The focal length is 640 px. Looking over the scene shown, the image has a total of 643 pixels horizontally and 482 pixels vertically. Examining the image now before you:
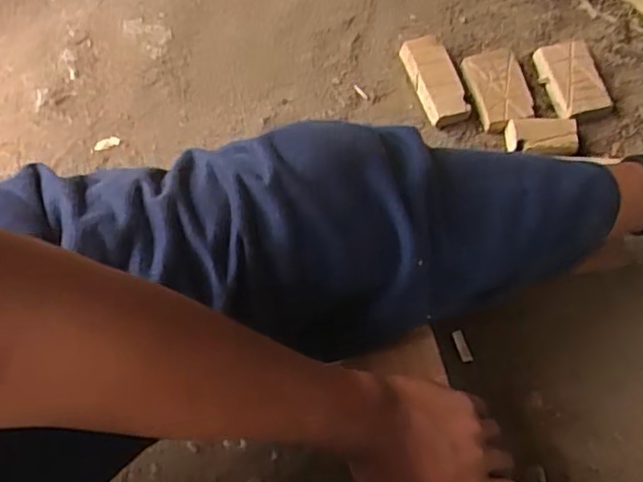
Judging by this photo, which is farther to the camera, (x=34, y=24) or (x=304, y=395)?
(x=34, y=24)

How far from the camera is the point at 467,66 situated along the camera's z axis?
70.1 centimetres

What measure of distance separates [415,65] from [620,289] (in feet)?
1.011

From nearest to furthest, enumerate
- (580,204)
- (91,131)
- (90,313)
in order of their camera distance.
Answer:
(90,313), (580,204), (91,131)

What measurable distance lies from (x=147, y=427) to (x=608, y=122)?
614 mm

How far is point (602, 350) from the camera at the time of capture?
0.602 metres

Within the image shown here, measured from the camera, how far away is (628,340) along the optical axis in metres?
0.607

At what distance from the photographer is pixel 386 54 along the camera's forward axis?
718 mm

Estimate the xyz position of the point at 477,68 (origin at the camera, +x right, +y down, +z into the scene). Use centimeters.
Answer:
(16.9, -18.7, 69.2)

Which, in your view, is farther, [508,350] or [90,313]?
[508,350]

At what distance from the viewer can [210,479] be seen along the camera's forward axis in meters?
0.552

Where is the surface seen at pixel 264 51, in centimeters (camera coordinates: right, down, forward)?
(-6.4, -21.0, 70.8)

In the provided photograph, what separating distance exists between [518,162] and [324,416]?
267mm

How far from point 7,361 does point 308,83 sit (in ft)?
1.787

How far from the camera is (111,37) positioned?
0.704 m

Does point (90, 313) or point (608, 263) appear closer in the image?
point (90, 313)

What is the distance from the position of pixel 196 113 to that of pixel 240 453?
13.64 inches

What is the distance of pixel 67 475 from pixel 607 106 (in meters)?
0.625

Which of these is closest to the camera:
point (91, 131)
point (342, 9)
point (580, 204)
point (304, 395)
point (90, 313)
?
point (90, 313)

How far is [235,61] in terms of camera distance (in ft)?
2.285

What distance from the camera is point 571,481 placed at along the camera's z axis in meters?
0.565

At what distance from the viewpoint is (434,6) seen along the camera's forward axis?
751 mm

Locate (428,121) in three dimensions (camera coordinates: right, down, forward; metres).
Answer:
(0.114, -0.128, 0.681)
